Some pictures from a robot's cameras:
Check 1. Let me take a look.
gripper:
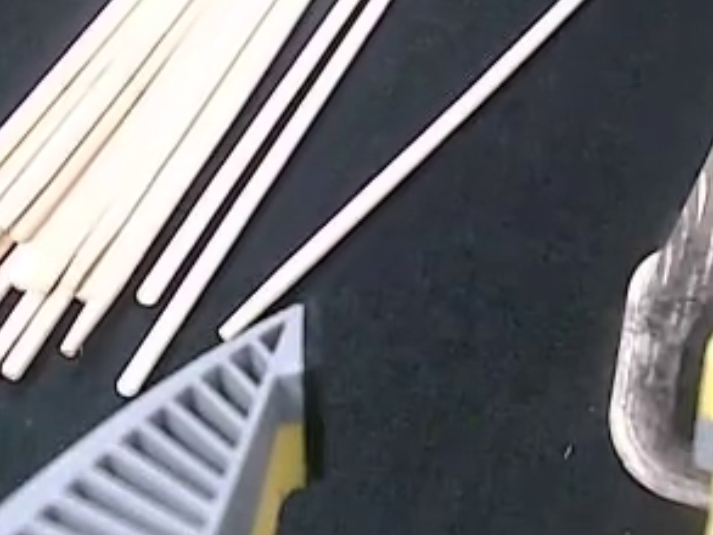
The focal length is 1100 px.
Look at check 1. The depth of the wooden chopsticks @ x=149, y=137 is 322 millimetres.
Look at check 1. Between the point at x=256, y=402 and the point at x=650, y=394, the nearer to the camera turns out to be the point at x=256, y=402.
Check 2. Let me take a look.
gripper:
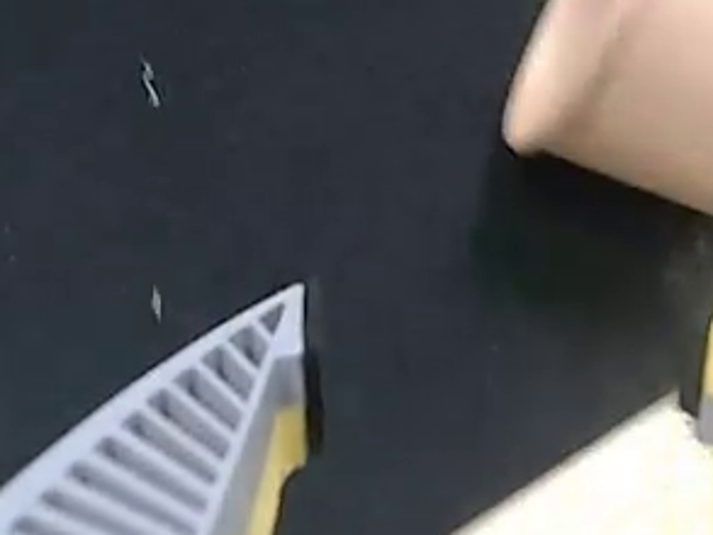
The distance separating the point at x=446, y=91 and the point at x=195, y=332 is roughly 77 millimetres.
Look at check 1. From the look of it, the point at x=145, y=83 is 330 millimetres from the camera.
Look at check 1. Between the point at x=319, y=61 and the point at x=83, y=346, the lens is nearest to the point at x=83, y=346.
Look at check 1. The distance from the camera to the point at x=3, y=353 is 291 millimetres.
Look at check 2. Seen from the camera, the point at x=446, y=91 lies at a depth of 242 millimetres.
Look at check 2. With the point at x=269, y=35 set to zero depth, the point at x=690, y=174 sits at -37 millimetres.
